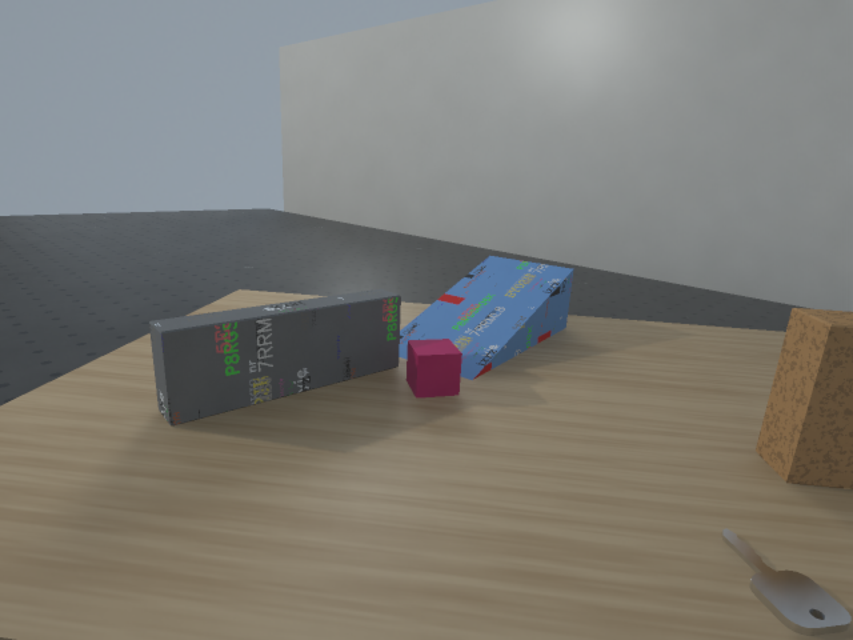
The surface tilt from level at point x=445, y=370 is 90 degrees.
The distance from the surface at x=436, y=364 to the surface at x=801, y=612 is 182mm.
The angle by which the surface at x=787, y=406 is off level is 90 degrees.
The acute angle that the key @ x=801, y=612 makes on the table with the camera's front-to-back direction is 11 degrees.
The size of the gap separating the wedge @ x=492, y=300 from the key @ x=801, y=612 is 157mm.
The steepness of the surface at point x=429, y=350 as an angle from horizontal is 2 degrees.
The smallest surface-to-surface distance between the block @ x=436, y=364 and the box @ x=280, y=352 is 19mm.
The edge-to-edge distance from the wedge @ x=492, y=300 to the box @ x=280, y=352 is 10mm.
